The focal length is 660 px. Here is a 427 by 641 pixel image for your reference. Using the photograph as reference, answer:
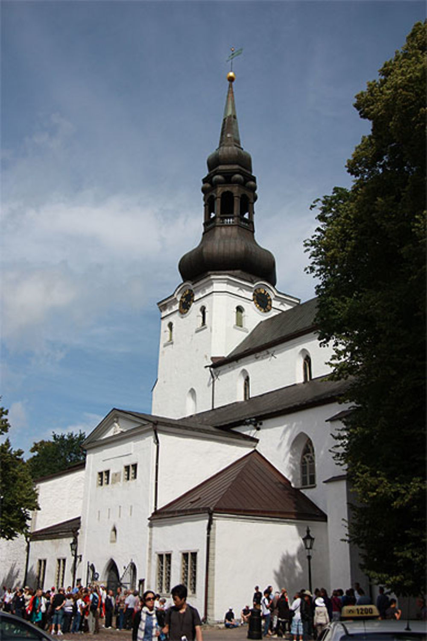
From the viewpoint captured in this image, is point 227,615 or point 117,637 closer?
point 117,637

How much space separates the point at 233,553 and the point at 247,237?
73.1 ft

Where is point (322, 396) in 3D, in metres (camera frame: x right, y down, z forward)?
(4.18, 2.92, 25.36)

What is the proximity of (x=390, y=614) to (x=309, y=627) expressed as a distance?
3338 millimetres

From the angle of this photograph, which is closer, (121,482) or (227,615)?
(227,615)

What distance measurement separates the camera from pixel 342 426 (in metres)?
23.2

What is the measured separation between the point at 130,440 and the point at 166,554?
5526mm

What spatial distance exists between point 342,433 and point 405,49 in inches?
491

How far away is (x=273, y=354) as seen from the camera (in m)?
32.9

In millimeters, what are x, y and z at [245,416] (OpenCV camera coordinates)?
(1417, 4214, 28953)

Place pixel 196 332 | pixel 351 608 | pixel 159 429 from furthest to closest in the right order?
pixel 196 332 → pixel 159 429 → pixel 351 608

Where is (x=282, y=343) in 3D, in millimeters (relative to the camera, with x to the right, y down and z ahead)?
(3382, 1127, 32500)

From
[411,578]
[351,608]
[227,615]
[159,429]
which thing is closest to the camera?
[351,608]

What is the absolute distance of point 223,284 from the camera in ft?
125

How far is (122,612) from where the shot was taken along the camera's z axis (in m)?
19.6

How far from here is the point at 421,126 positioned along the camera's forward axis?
14.0 metres

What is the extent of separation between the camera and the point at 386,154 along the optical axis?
1681 centimetres

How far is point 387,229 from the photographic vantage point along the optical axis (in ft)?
48.8

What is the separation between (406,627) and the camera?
6070mm

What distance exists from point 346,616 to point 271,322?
30338mm

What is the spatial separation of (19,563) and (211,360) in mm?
14549

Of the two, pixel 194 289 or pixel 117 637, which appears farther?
pixel 194 289

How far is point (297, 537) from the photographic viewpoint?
22.6m
